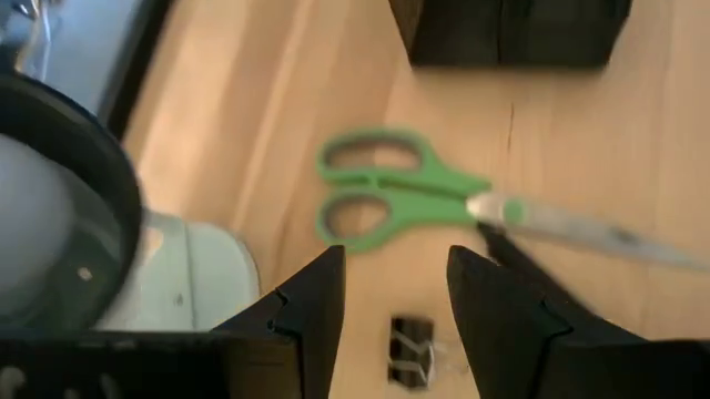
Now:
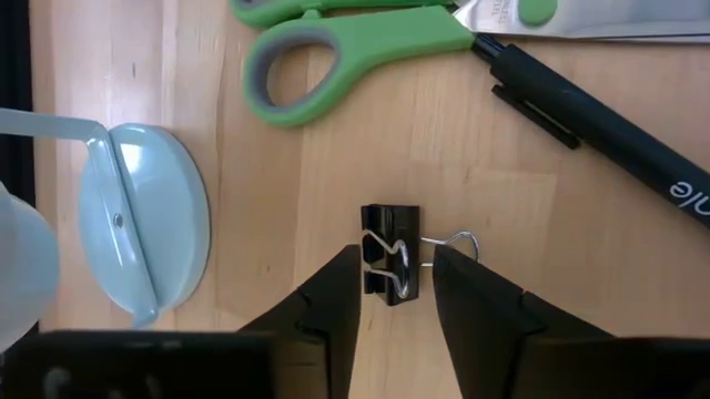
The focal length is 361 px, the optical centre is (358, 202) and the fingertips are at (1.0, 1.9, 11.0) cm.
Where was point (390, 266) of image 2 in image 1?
[413, 358]
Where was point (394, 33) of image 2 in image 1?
[428, 208]
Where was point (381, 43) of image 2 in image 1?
[418, 212]
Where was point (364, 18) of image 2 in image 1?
[408, 194]
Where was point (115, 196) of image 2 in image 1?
[180, 280]
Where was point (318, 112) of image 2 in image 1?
[367, 246]
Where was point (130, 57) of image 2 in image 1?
[216, 173]
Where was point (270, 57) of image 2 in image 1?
[337, 203]
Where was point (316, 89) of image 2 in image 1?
[368, 230]
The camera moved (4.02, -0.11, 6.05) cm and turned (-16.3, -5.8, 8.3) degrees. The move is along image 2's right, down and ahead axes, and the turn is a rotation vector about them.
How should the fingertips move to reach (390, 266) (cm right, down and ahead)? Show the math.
Same point in image 1: (413, 358)
Lens distortion: small
With the camera's turn undone = (413, 358) rotated by (16.3, 5.8, -8.3) degrees = (460, 238)
Parallax in x = 460 - 390 = 70 px
Pixels from centre = 460 - 358 = 102 px
Depth = (focal length · move right - pixels from centre · move ahead) / parallax = (361 · 4.02 - 102 · 6.05) / 70 = (1451.22 - 617.1) / 70 = 834.12 / 70 = 11.9 cm
Right of the camera = (x - centre x) · depth / focal length = (390 - 358) · 11.9 / 361 = 1.1 cm
Down from the camera = (y - centre y) · depth / focal length = (266 - 202) · 11.9 / 361 = 2.1 cm
Offset = (right, down, depth) - fingertips = (1.1, 2.1, 11.9) - (1.0, 1.9, 11.0) = (0.1, 0.2, 0.9) cm
Would closing now pinch that exact spot? maybe
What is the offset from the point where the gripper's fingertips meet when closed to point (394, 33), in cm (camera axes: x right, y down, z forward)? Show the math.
Same point in image 1: (428, 208)
Lens distortion: small
With the camera's turn undone = (428, 208) rotated by (16.3, 5.8, -8.3) degrees = (463, 88)
Parallax in x = 463 - 394 = 69 px
Pixels from centre = 463 - 358 = 105 px
Depth = (focal length · move right - pixels from centre · move ahead) / parallax = (361 · 4.02 - 105 · 6.05) / 69 = (1451.22 - 635.25) / 69 = 815.97 / 69 = 11.8 cm
Right of the camera = (x - centre x) · depth / focal length = (394 - 358) · 11.8 / 361 = 1.2 cm
Down from the camera = (y - centre y) · depth / focal length = (33 - 202) · 11.8 / 361 = -5.5 cm
Offset = (right, down, depth) - fingertips = (1.2, -5.5, 11.8) - (1.0, 1.9, 11.0) = (0.2, -7.4, 0.8) cm
Would closing now pinch that exact spot? no
